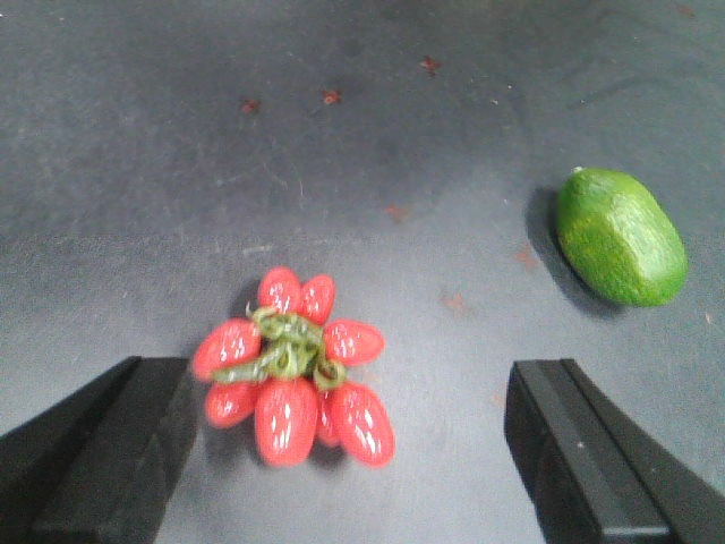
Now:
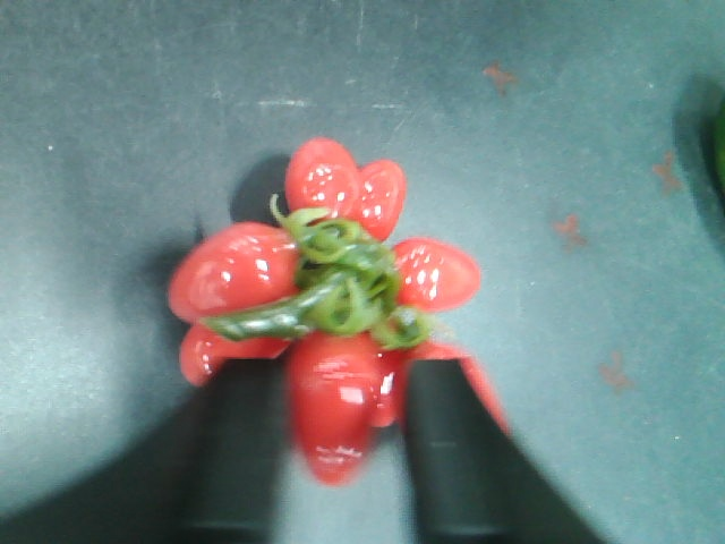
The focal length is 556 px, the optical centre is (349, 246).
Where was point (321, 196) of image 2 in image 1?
[277, 301]
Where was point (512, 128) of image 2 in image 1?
[408, 243]
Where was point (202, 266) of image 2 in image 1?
[210, 346]
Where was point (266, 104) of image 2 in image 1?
[247, 251]
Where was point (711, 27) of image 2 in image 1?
[548, 155]
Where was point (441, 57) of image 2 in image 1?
[355, 206]
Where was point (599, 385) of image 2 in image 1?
[491, 407]
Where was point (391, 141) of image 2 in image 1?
[327, 262]
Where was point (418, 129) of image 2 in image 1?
[344, 252]
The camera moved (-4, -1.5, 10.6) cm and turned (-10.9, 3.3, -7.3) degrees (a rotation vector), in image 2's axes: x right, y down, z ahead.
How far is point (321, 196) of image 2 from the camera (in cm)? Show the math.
Same point in image 1: (277, 301)
Lens distortion: small
Without the rotation = (277, 301) rotated by (10.9, -3.3, 7.3) degrees = (244, 183)
Parallax in x = 244 − 321 = -77 px
Pixels from centre = 244 − 349 = -105 px
Depth = (focal length × move right − pixels from centre × move ahead) / parallax = (556 × (-4) − (-105) × 10.6) / (-77) = (-2224 − (-1113)) / (-77) = -1111 / (-77) = 14.4 cm
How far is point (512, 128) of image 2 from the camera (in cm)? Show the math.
Same point in image 1: (408, 243)
Lens distortion: small
Without the rotation = (408, 243) rotated by (10.9, -3.3, 7.3) degrees = (383, 142)
Parallax in x = 383 − 512 = -129 px
Pixels from centre = 383 − 349 = 34 px
Depth = (focal length × move right − pixels from centre × move ahead) / parallax = (556 × (-4) − 34 × 10.6) / (-129) = (-2224 − 360.4) / (-129) = -2584.4 / (-129) = 20.0 cm
